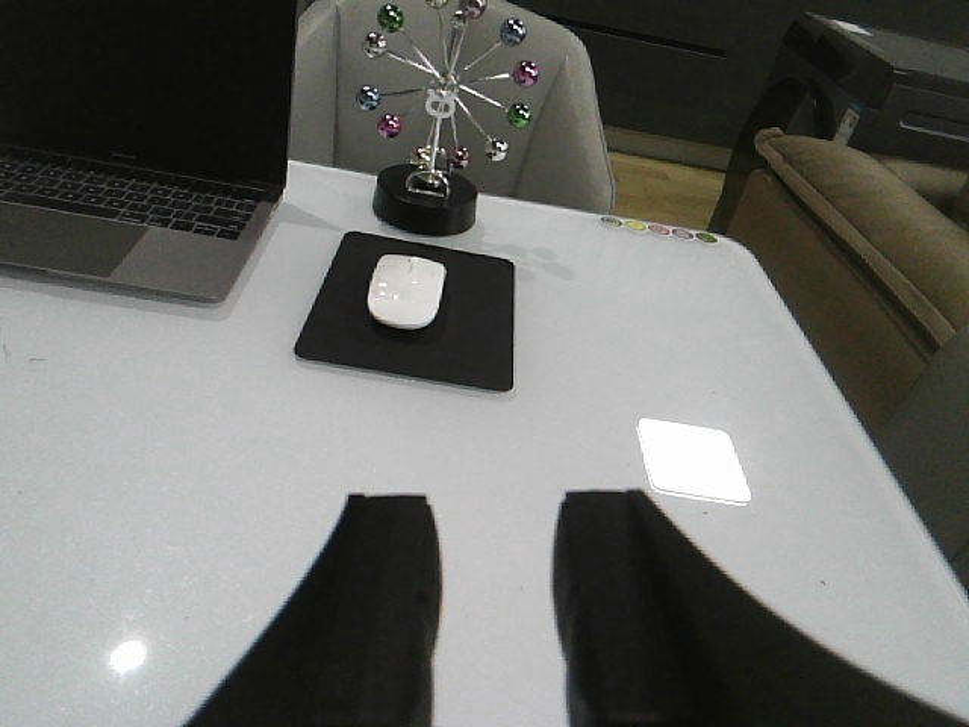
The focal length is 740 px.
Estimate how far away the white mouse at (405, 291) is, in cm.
59.4
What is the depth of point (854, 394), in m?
1.189
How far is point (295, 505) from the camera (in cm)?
43.2
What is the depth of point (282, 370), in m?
0.528
